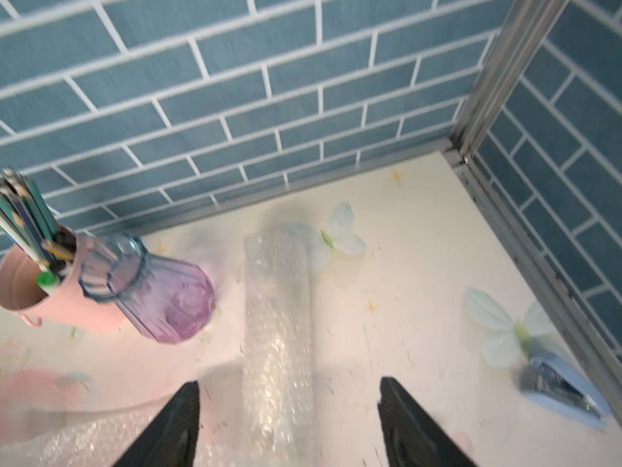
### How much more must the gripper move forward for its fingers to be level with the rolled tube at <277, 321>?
143 mm

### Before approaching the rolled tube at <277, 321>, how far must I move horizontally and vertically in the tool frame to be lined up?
6 mm left, then 103 mm down

